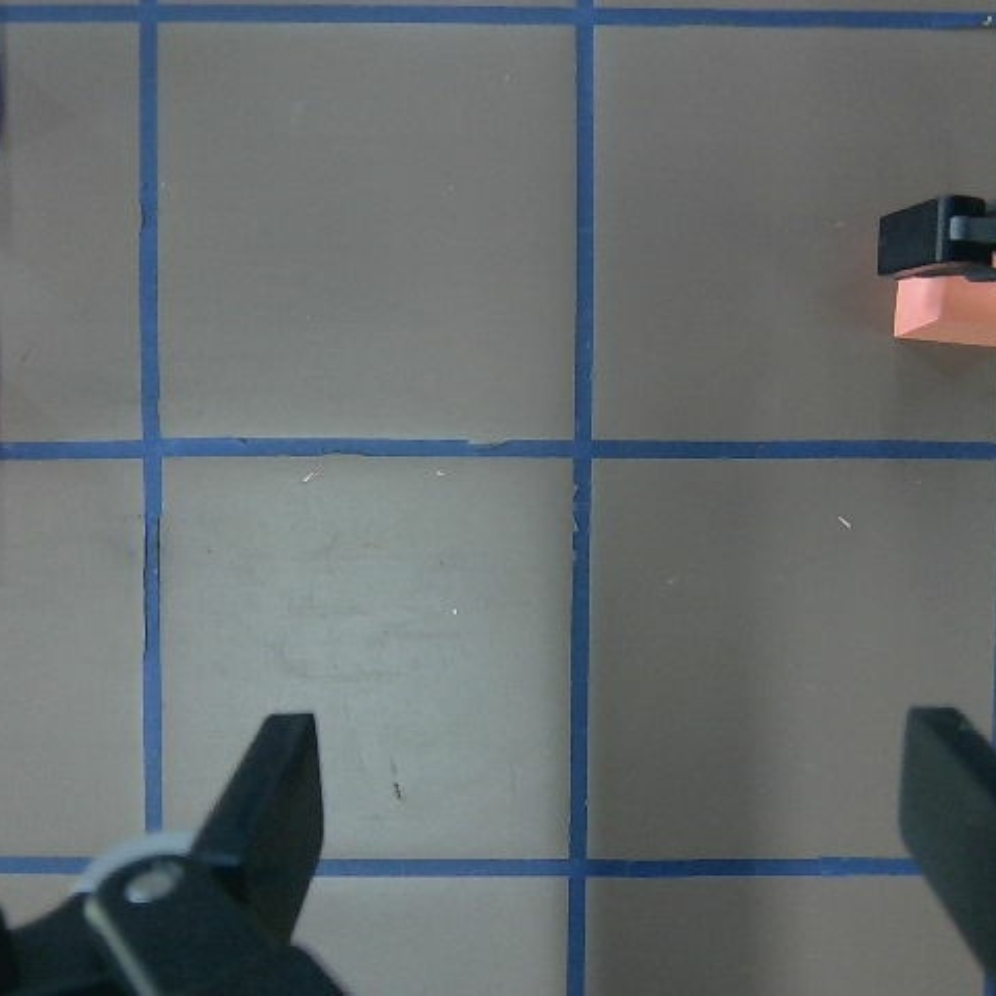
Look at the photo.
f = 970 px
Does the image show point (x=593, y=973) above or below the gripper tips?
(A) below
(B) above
(A)
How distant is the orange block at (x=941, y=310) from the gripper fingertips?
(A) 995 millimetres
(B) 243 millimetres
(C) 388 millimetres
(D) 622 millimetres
(C)
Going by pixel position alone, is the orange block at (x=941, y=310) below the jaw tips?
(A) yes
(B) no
(B)
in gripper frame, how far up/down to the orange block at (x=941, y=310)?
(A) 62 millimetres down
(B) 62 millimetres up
(B)
